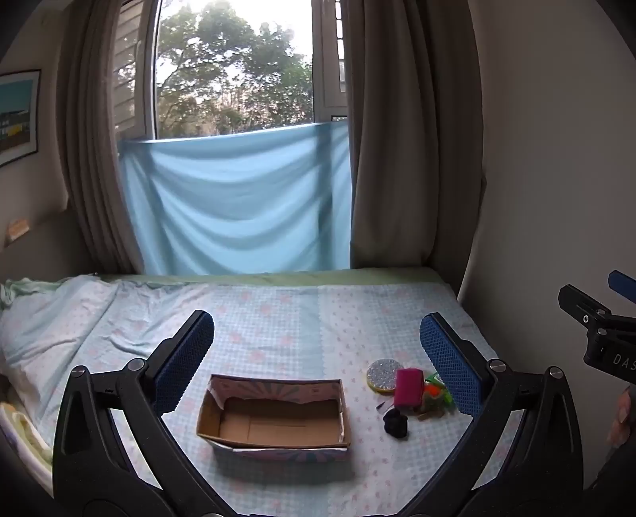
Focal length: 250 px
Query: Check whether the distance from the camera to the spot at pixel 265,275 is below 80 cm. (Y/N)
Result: N
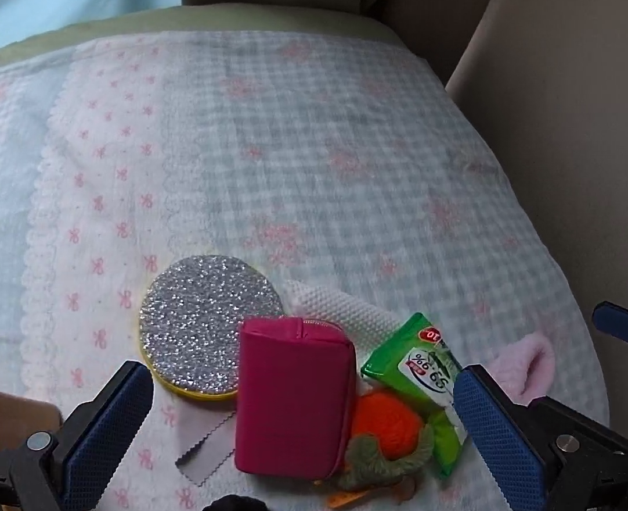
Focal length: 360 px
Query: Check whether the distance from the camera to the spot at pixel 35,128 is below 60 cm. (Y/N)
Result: Y
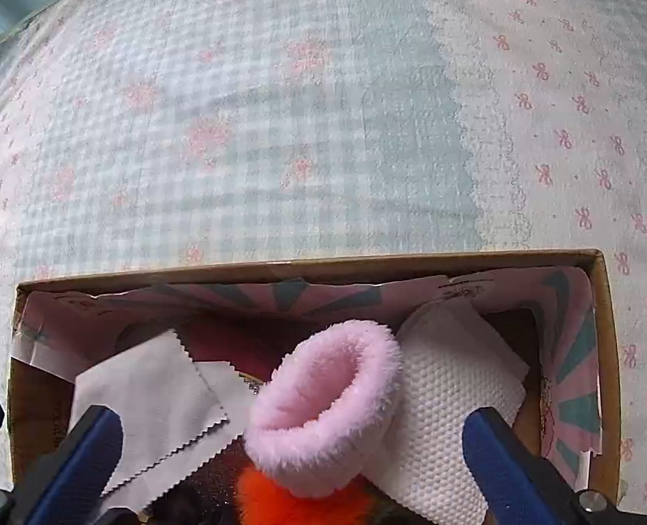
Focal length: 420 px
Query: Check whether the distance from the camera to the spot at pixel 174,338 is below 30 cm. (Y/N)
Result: Y
